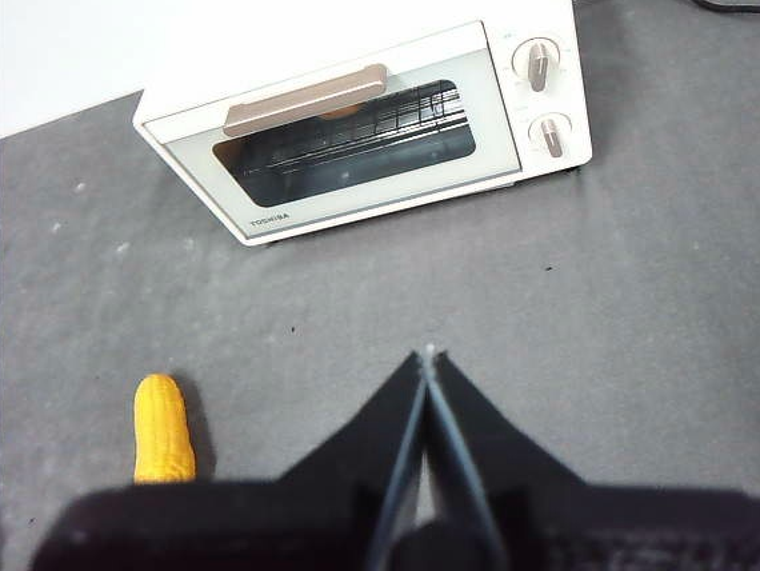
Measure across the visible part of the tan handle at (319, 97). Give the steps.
True size ≈ 13.0 cm
Opposite edges: (224, 125), (385, 78)
Apparent size = sqrt((385 - 224)^2 + (125 - 78)^2) = 168 px
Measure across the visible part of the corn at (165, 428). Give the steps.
True size ≈ 4.2 cm
Opposite edges: (135, 428), (187, 428)
Apparent size = 187 - 135 = 52 px
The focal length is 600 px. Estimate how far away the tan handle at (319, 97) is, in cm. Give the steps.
Distance from the camera = focal length * true size / apparent size = 600 * 13.0 / 168 = 46.4 cm
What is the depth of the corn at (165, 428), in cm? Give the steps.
Distance from the camera = focal length * true size / apparent size = 600 * 4.2 / 52 = 48.5 cm
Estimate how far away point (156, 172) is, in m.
0.78
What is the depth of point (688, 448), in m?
0.41
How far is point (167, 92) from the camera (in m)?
0.49
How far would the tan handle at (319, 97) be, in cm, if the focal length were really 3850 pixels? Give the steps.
Distance from the camera = focal length * true size / apparent size = 3850 * 13.0 / 168 = 297.9 cm
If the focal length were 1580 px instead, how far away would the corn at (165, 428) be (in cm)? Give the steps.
Distance from the camera = focal length * true size / apparent size = 1580 * 4.2 / 52 = 127.6 cm
